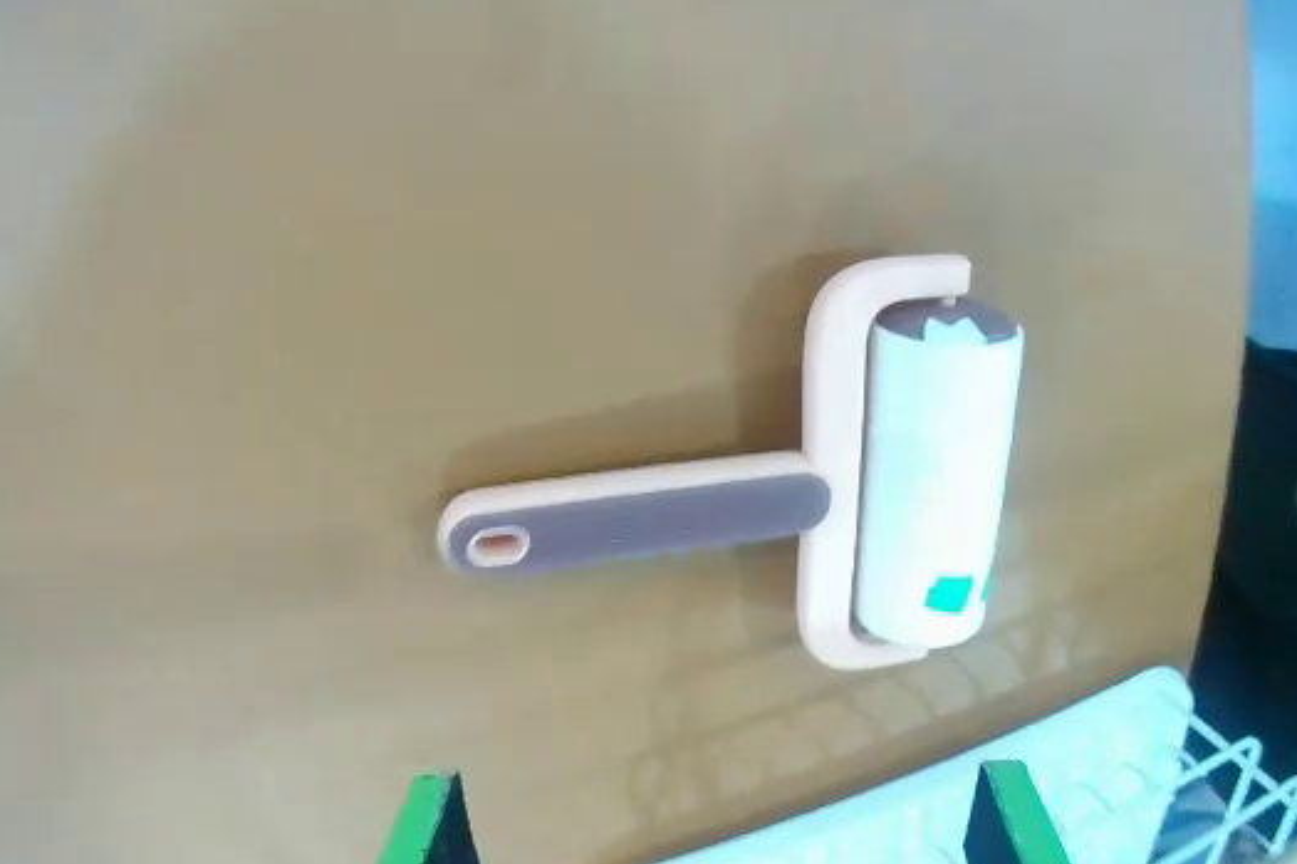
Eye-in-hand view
Q: Would the NumPy slice img[:, :img.shape[1] // 2] include the lint roller?
A: no
Q: If you spun the picture half a turn, which of the lint roller or the roll would sit higher in the frame?
A: the lint roller
